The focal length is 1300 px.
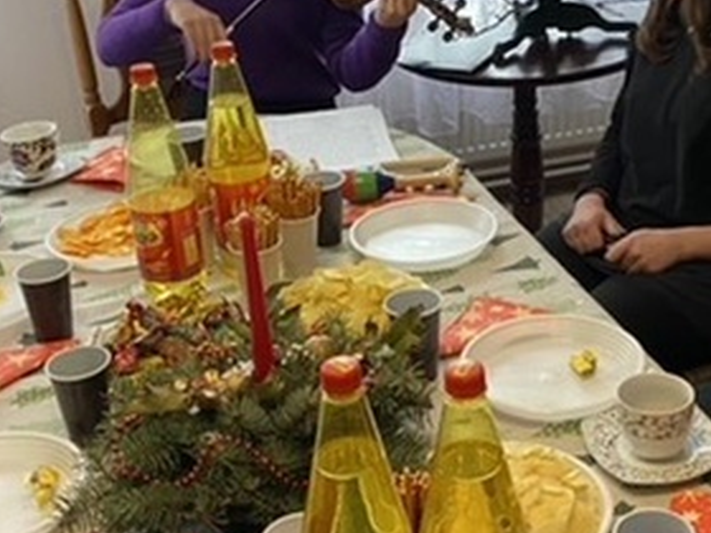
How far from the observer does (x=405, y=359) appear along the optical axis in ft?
3.93

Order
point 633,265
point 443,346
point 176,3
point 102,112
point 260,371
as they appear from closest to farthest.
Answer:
1. point 260,371
2. point 443,346
3. point 633,265
4. point 176,3
5. point 102,112

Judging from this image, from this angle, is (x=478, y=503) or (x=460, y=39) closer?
(x=478, y=503)

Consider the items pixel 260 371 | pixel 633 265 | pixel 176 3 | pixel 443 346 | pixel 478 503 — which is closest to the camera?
pixel 478 503

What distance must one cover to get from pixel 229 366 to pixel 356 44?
1404 mm

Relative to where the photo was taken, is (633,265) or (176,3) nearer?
(633,265)

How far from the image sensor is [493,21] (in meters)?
3.24

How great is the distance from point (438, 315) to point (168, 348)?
0.30 meters

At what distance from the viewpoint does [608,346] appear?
4.77ft

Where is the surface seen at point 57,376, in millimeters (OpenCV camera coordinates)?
(-295, 108, 1339)

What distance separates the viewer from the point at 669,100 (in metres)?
2.07

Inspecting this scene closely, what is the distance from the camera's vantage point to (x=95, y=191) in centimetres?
207

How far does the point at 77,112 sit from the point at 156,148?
1797mm

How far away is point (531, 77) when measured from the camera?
2690mm

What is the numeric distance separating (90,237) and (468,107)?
1881 mm

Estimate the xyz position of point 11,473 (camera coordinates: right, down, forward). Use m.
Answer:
(-0.34, 0.20, 1.35)

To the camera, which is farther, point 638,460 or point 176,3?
point 176,3

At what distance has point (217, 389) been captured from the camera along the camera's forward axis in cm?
115

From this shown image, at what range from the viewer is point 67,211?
6.54 ft

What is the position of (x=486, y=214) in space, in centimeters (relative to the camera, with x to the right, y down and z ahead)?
(18, -7, 182)

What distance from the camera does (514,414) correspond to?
1339 mm

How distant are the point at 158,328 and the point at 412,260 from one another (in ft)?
1.65

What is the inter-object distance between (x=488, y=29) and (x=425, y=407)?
1.99 m
